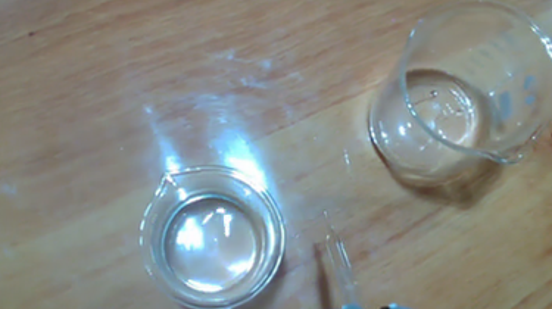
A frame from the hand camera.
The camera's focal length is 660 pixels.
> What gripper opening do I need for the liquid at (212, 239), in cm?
approx. 5.5cm
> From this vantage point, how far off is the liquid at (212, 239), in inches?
approx. 16.1in
